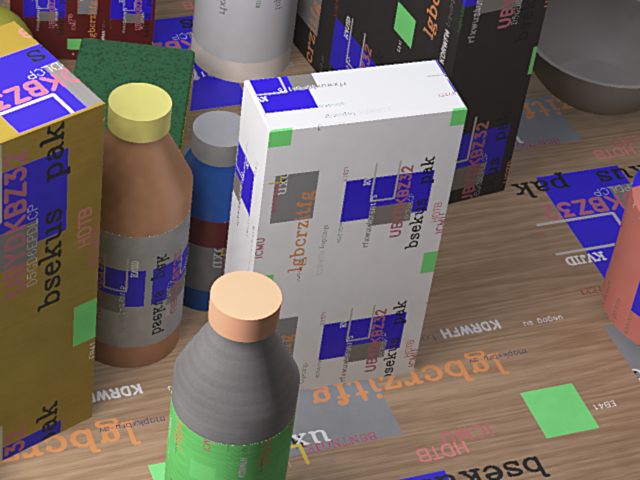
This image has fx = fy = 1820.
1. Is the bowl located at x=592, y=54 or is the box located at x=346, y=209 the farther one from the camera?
The bowl
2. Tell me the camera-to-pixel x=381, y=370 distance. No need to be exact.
~95 cm
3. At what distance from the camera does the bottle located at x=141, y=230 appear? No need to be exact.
~88 cm
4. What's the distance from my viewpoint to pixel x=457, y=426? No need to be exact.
~93 cm
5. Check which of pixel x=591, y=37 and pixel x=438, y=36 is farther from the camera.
Pixel x=591, y=37
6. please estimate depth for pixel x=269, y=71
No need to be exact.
~114 cm
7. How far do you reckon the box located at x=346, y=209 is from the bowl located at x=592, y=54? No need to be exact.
~38 cm
